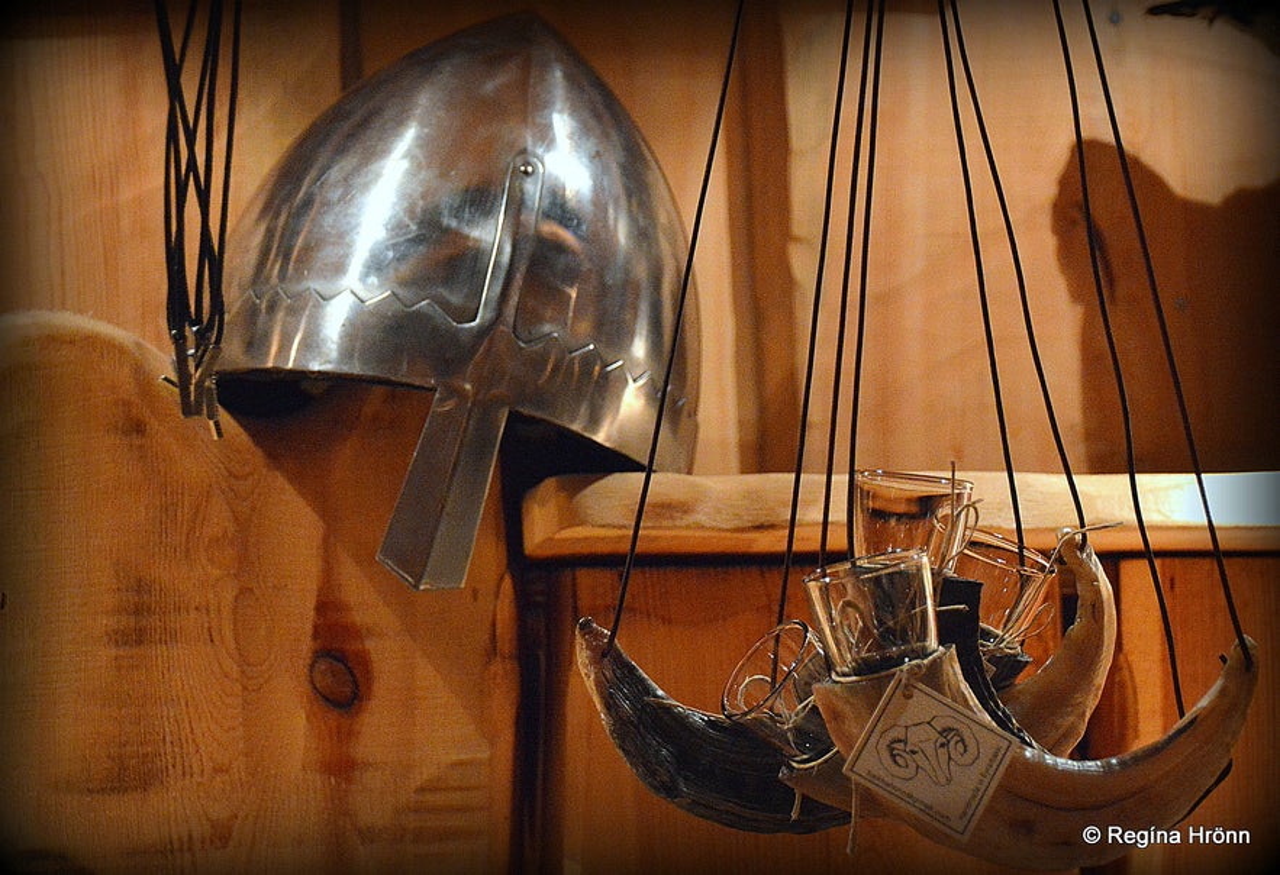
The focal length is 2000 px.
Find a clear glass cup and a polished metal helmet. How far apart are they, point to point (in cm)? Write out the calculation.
Clear glass cup: pixel (782, 691), depth ≈ 83.9 cm
Polished metal helmet: pixel (474, 271), depth ≈ 105.1 cm
Difference in the image plane ≈ 24.3 cm
Depth difference = 105.1 - 83.9 = 21.2 cm
Distance = √(difference in the image plane² + depth difference²) = √(24.3² + 21.2²) = 32.2 cm
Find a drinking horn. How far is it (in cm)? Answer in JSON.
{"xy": [693, 748], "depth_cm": 80.7}
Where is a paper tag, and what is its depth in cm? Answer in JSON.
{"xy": [931, 756], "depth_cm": 73.1}
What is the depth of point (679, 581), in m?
1.176
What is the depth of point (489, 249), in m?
1.058
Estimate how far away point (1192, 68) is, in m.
1.325
